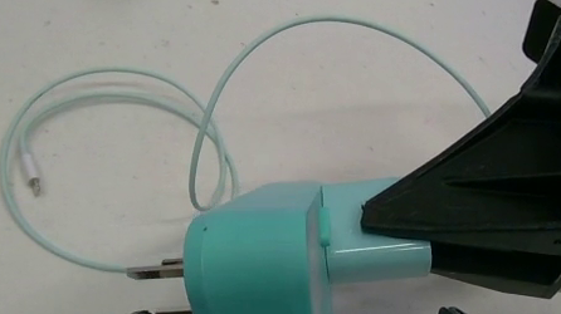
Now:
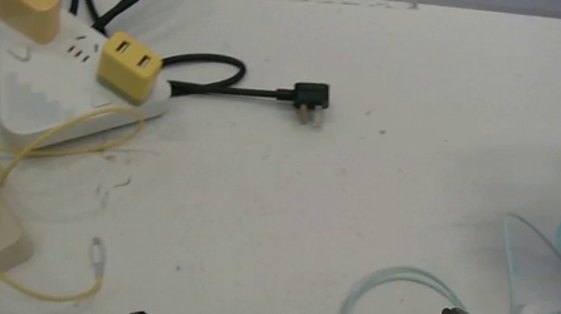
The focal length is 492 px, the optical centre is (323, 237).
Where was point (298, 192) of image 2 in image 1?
[102, 66]
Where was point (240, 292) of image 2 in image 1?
[17, 193]
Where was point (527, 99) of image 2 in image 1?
out of view
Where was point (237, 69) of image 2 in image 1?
out of view
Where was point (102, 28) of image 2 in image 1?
out of view
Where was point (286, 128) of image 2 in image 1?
out of view
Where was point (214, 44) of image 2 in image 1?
out of view
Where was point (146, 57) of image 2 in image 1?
out of view
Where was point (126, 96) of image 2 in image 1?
out of view
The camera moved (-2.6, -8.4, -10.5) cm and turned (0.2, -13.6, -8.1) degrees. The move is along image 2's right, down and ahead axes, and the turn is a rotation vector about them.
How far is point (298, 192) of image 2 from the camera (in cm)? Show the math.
Same point in image 1: (102, 66)
Lens distortion: small
With the camera's turn undone = (102, 66) rotated by (-0.2, 13.6, 8.1) degrees = (254, 60)
Disparity in y = 60 - 192 = -132 px
Pixels from centre = 60 - 237 = -177 px
Depth = (focal length · move down - pixels from centre · move ahead) / disparity = (492 · (-8.4) - (-177) · (-10.5)) / (-132) = (-4132.8 - 1858.5) / (-132) = -5991.3 / (-132) = 45.4 cm
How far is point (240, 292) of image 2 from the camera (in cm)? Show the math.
Same point in image 1: (17, 193)
Lens distortion: small
With the camera's turn undone = (17, 193) rotated by (-0.2, 13.6, 8.1) degrees = (168, 169)
Disparity in y = 169 - 292 = -123 px
Pixels from centre = 169 - 237 = -68 px
Depth = (focal length · move down - pixels from centre · move ahead) / disparity = (492 · (-8.4) - (-68) · (-10.5)) / (-123) = (-4132.8 - 714) / (-123) = -4846.8 / (-123) = 39.4 cm
